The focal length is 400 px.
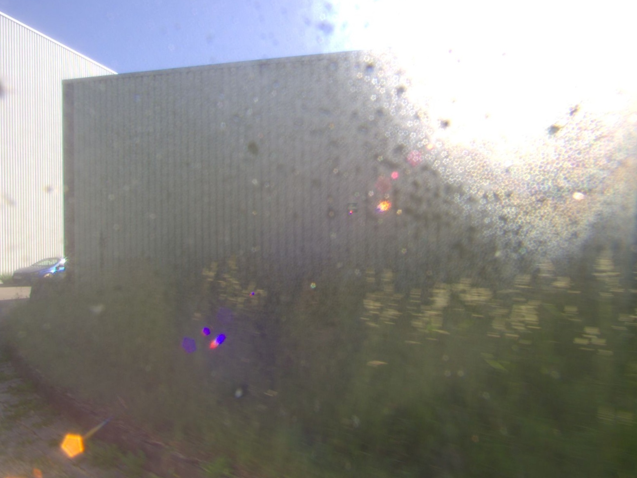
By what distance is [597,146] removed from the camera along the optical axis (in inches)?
257

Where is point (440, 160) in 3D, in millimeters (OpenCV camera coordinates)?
(2149, -1336, 7248)

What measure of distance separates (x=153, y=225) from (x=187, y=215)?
991 millimetres

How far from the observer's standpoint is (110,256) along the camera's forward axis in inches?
377

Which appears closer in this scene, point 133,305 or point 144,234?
point 133,305

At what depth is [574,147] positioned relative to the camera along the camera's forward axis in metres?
6.62

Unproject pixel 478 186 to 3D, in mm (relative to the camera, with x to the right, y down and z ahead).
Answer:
(2726, -854, 7030)

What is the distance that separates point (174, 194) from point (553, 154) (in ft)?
24.4

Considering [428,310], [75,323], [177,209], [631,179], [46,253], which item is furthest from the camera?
[46,253]

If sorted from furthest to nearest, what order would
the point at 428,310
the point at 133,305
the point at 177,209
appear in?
the point at 177,209
the point at 133,305
the point at 428,310

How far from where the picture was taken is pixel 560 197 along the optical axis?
6.68m

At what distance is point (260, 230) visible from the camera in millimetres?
8336

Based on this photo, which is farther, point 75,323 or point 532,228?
point 532,228

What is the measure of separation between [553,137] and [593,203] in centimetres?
118

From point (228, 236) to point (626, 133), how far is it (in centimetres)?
714

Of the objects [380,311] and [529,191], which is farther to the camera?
[529,191]

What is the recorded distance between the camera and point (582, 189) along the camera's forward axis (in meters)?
6.58

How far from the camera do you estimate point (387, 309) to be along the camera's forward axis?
4.83m

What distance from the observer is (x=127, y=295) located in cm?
499

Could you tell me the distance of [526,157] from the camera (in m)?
6.81

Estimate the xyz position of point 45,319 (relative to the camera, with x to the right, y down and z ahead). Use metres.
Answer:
(-4.52, 1.28, 6.40)

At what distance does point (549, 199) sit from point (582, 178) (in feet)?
1.75

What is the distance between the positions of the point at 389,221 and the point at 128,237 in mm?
6186
